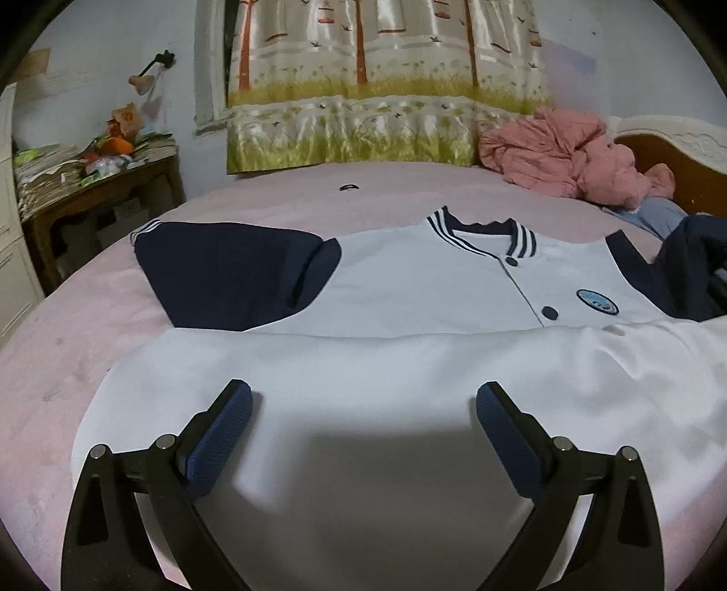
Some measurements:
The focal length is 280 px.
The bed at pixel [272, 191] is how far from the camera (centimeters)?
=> 75.2 centimeters.
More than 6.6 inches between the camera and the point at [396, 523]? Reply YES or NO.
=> NO.
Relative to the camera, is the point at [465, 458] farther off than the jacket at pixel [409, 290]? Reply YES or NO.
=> NO.
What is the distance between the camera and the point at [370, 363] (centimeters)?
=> 15.3 centimeters.
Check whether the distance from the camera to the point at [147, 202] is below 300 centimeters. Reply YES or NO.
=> YES.
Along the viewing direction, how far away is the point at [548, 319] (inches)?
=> 8.5 inches.
